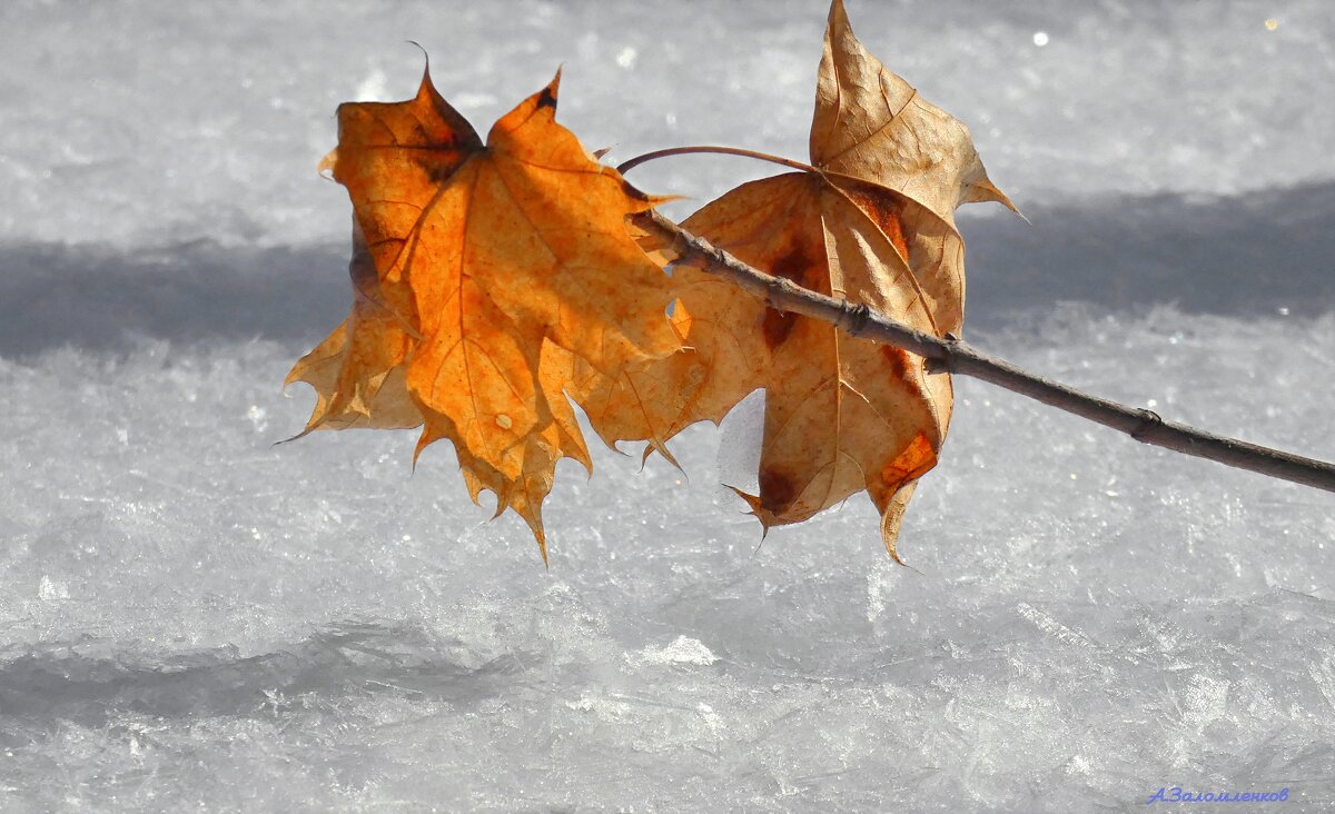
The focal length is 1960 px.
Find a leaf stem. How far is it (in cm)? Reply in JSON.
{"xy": [713, 149], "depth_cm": 38.4}
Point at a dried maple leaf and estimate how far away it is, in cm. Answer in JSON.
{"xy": [485, 289], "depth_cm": 38.5}
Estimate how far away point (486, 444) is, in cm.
40.1
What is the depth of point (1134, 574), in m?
0.561
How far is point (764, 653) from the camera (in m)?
0.519
